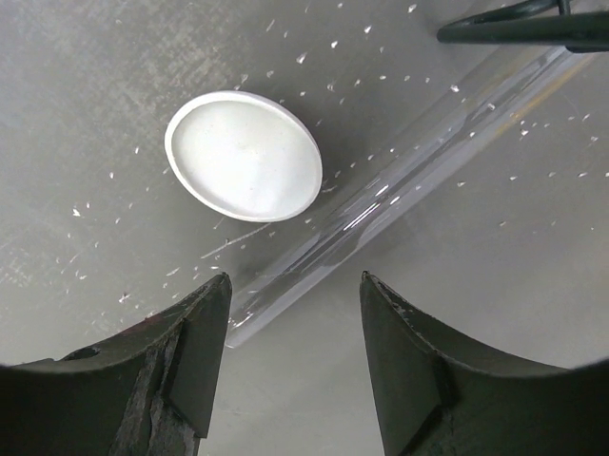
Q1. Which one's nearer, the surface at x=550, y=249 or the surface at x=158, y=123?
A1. The surface at x=158, y=123.

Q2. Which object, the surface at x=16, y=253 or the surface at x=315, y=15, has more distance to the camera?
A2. The surface at x=16, y=253.

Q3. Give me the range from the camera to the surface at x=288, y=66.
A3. About 126 mm.

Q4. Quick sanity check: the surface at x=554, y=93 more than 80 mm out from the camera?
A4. Yes.

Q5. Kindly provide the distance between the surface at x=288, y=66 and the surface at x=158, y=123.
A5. About 50 mm.

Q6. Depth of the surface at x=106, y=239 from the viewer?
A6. About 149 mm.

